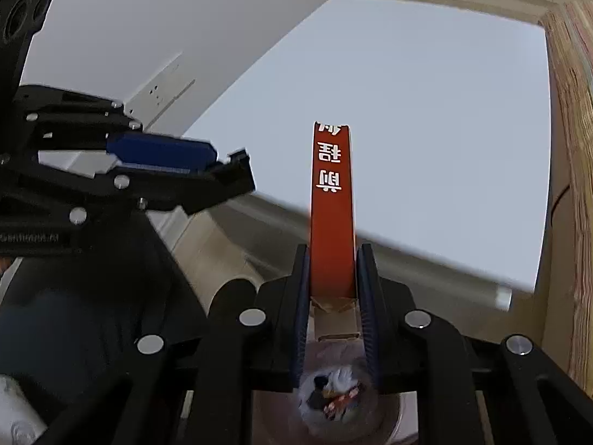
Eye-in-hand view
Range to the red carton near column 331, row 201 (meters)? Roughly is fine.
0.13 m

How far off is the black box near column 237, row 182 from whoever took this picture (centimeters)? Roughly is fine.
15 cm

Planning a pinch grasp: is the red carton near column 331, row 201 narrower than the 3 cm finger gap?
Yes

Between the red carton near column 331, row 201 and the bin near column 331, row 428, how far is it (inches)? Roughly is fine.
22 in

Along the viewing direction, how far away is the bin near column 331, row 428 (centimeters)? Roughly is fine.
48 cm

